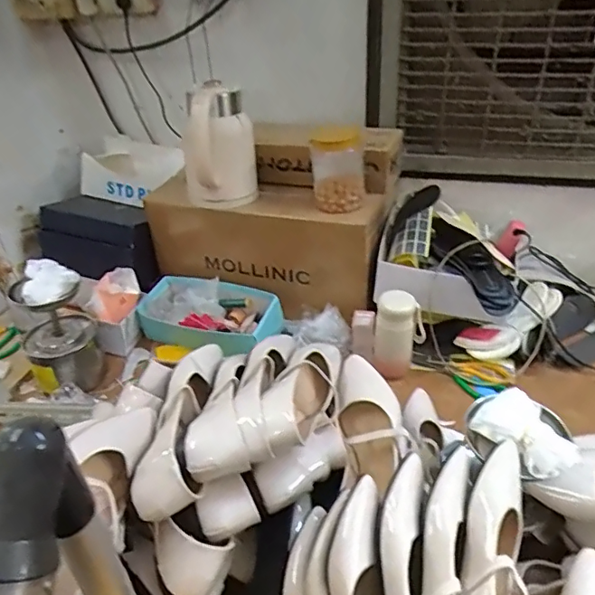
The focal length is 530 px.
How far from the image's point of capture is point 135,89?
1147mm

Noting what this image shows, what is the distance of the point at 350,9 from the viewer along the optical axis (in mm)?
1216

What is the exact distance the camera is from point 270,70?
122.7cm

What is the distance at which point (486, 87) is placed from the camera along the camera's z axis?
103.8cm

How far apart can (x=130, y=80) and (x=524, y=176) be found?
2.830 ft

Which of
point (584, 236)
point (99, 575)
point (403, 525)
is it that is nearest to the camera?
point (99, 575)

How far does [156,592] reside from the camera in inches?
23.07

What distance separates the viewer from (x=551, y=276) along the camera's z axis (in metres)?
1.24

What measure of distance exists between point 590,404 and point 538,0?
0.74m

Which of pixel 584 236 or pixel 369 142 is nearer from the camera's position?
pixel 369 142

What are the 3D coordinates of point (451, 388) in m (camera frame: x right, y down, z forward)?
(0.297, 0.175, 1.019)

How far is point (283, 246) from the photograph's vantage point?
1.54 m

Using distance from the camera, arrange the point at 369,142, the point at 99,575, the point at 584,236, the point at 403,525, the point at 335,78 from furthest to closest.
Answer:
1. the point at 335,78
2. the point at 584,236
3. the point at 369,142
4. the point at 403,525
5. the point at 99,575

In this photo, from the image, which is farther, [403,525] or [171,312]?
[171,312]

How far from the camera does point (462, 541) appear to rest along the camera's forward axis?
52.6 centimetres

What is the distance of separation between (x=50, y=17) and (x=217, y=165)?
48.3 centimetres

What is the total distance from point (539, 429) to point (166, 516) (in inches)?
17.36

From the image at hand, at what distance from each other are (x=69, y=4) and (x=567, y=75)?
1.04 metres

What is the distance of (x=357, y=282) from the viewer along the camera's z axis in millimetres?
1356

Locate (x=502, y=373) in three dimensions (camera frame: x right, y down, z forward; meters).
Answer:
(0.397, 0.148, 1.025)

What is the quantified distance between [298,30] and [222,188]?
45.4cm

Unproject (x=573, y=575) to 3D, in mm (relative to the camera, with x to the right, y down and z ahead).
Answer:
(278, 280, 532)
